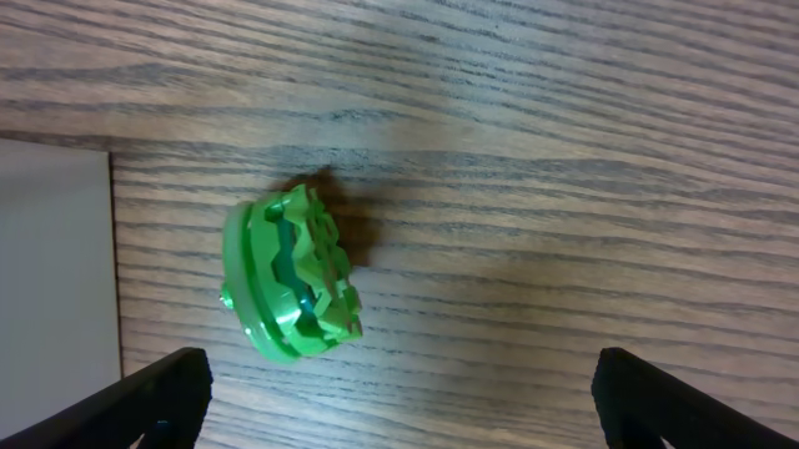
If the end effector should aim straight at the green toy at pixel (290, 277), what in-plane move is needed? 0.027 metres left and 0.015 metres up
What's the along-axis gap between the gripper tips and the green toy at pixel (290, 277)? 0.017 metres
